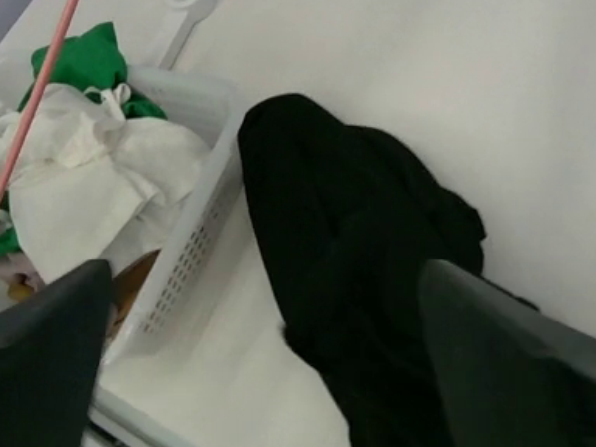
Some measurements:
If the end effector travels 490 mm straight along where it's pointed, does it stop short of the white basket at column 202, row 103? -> No.
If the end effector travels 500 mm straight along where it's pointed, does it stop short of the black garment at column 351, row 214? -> No.
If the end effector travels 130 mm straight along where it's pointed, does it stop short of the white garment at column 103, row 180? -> Yes.
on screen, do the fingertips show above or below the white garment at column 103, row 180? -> Below.
